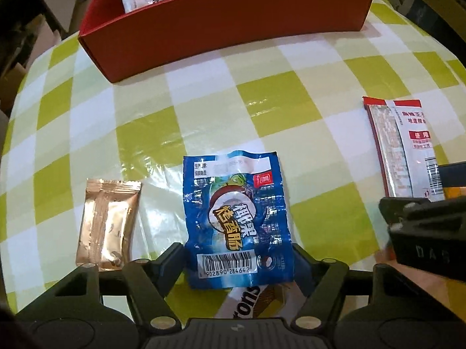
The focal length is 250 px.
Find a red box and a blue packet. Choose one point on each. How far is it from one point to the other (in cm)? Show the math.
Red box: pixel (158, 34), depth ≈ 17.3 cm
Blue packet: pixel (238, 243), depth ≈ 14.5 cm
Gap across the image ≈ 18.2 cm
Depth gap = 17.3 - 14.5 = 2.8 cm
Total distance = sqrt(gap across the image^2 + depth gap^2) = sqrt(18.2^2 + 2.8^2) = 18.4 cm
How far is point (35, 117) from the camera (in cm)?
21.2
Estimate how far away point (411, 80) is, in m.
0.191
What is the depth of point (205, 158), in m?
0.169
